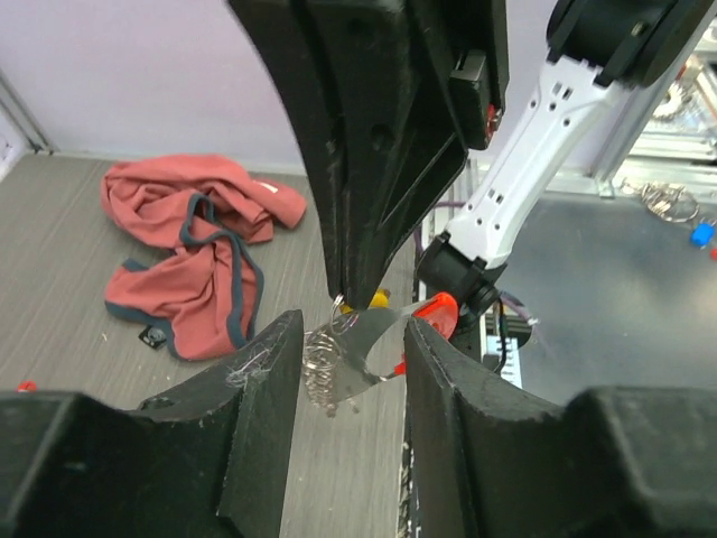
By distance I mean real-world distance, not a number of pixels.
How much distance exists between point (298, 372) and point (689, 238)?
28.94 inches

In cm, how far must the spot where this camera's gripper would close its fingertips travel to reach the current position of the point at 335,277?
2.9

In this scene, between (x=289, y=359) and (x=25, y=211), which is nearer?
(x=289, y=359)

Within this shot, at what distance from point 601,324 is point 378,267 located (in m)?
0.509

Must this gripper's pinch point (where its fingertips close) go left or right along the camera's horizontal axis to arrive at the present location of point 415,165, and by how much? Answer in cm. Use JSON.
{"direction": "right", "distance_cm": 2.3}

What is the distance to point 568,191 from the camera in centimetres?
71.1

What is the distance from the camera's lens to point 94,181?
28.79 inches

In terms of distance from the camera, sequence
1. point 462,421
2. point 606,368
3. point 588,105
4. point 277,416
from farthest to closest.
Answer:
point 606,368, point 588,105, point 277,416, point 462,421

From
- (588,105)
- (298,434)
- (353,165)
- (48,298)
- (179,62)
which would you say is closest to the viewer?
(353,165)

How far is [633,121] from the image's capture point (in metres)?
0.634

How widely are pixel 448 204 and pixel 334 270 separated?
547 mm

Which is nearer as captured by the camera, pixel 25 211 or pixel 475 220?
pixel 475 220

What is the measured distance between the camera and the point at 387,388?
52.5cm

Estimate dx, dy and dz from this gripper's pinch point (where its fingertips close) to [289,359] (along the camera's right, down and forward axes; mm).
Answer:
(-17, 7, -29)

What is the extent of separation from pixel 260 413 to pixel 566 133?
0.391 meters

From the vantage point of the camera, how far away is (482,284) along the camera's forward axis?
464 mm

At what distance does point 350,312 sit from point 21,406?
0.498ft

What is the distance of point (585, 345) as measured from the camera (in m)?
0.554

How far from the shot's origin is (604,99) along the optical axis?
35.9 cm

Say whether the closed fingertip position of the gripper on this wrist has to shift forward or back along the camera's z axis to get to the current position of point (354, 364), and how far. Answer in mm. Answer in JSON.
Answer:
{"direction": "forward", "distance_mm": 53}

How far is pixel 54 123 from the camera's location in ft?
2.580

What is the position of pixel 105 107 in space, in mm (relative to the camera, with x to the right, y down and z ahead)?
(-433, -281, 744)

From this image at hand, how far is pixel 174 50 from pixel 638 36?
60.1 cm

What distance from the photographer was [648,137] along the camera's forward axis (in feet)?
2.586

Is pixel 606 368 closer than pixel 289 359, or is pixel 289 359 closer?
pixel 289 359

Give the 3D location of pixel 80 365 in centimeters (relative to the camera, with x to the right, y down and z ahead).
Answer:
(-34.7, 11.8, 54.1)

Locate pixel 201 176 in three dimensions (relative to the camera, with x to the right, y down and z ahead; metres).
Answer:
(-0.223, -0.133, 0.619)
